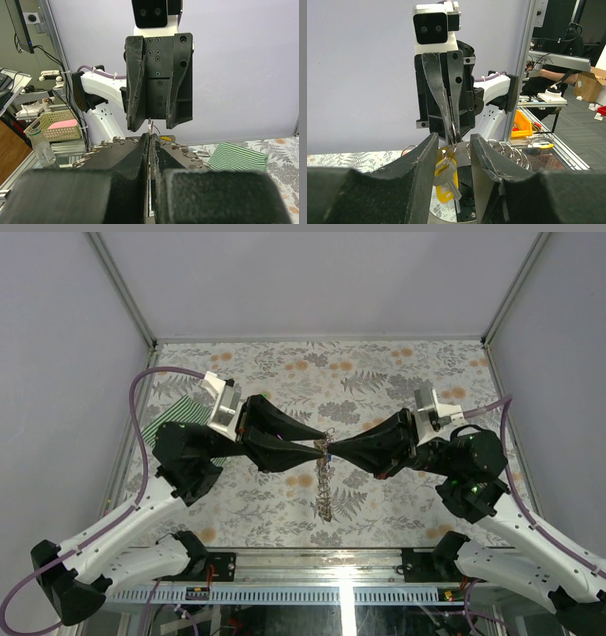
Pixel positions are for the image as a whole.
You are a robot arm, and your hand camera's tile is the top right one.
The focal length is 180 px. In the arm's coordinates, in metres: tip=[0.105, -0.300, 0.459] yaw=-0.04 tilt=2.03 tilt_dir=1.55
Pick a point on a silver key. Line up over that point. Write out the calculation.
Silver key: pixel (445, 170)
Going straight down, the gripper lands at: (452, 151)
Gap right in the picture ≈ -0.006 m
Gap up in the picture ≈ -0.010 m
Picture right, in the arm's axes = (cos(yaw), sin(yaw)) = (cos(-0.04), sin(-0.04)) = (0.999, -0.040)
Picture up, in the arm's axes = (-sin(yaw), cos(yaw)) = (0.040, 0.999)
Move = gap right × picture right + gap up × picture up = -0.006 × (0.999, -0.040) + (-0.010) × (0.040, 0.999) = (-0.006, -0.010) m
Goal = tip + move = (0.105, -0.300) + (-0.006, -0.010) = (0.099, -0.310) m
Length of the move = √((-0.006)² + (-0.010)²) = 0.012 m
Already lined up (within 0.02 m)? 0.012 < 0.02, so yes
